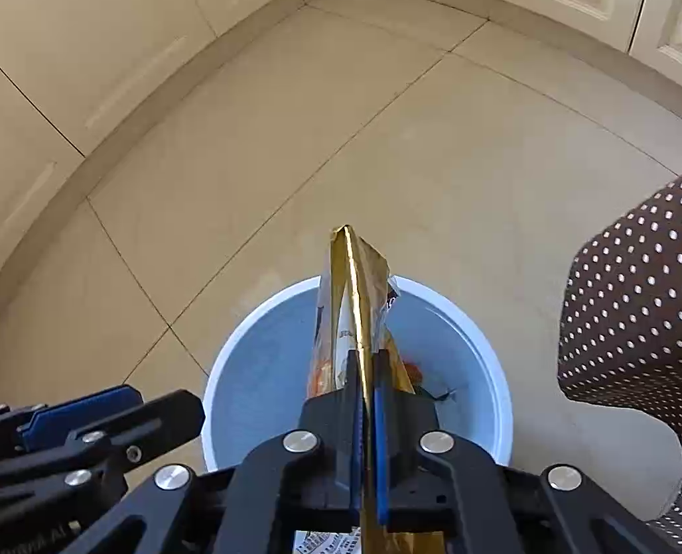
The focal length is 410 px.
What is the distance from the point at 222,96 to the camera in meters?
0.878

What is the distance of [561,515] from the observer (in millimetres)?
54

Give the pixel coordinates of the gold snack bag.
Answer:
[355, 289]

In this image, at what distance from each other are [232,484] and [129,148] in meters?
1.023

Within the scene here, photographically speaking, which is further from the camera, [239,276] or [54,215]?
[54,215]

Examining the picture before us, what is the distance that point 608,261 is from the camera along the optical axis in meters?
0.204

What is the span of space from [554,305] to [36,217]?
1.085 m

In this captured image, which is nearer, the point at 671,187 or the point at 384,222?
the point at 671,187

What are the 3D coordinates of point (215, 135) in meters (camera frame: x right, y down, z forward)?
(-0.277, -0.304, 0.827)

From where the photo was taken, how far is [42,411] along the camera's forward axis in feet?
0.407

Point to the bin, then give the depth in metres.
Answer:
(266,375), 0.397 metres

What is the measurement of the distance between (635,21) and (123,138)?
1135mm

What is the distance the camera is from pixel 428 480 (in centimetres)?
7.2

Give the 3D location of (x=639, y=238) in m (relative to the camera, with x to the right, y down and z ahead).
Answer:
(0.155, -0.019, 0.172)

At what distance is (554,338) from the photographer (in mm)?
523

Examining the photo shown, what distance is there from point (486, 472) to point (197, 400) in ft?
0.351

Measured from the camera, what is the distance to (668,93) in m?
0.564

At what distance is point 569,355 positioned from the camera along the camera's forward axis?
0.836ft

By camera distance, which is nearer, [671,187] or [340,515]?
[340,515]
